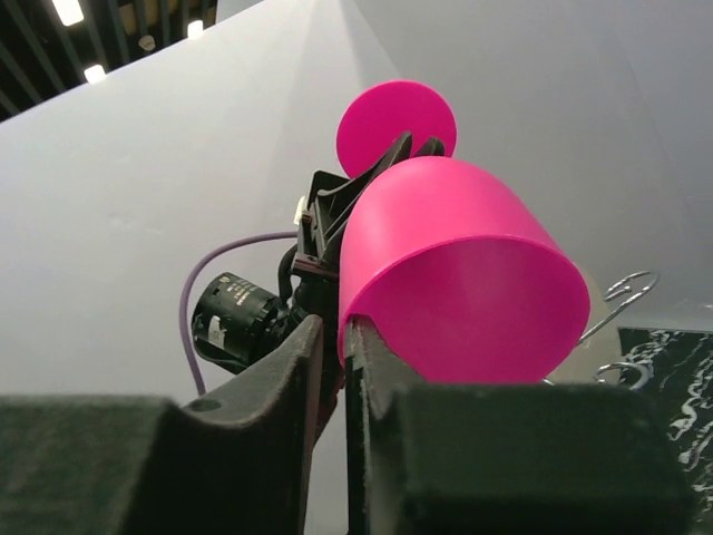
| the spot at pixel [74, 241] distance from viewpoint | 74cm. |
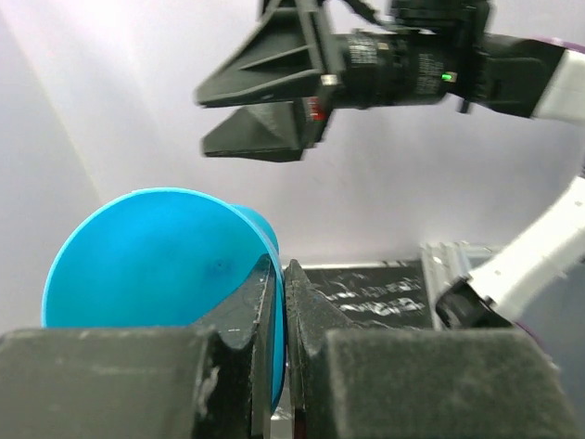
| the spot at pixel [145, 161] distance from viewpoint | 78cm. |
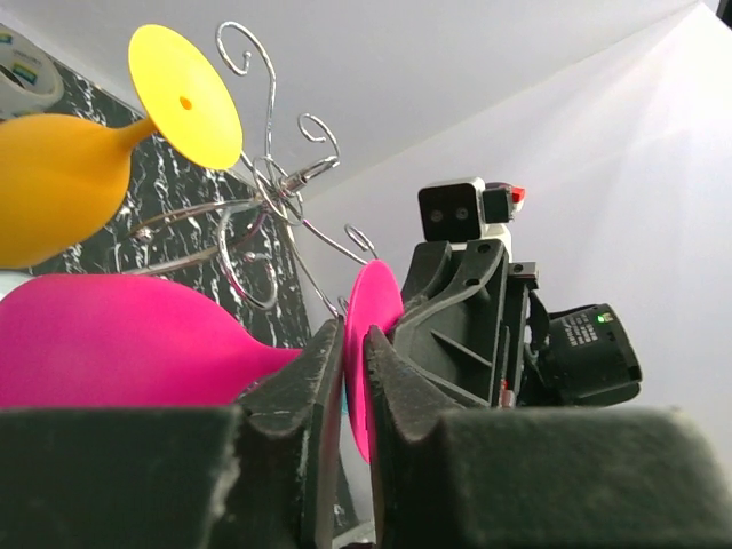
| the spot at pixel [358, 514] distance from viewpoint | 86cm. |
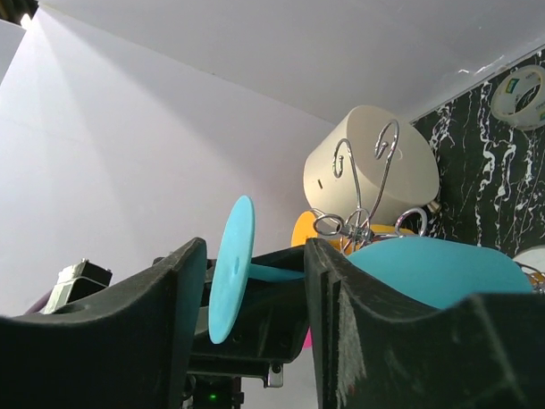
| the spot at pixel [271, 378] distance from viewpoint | 23cm. |
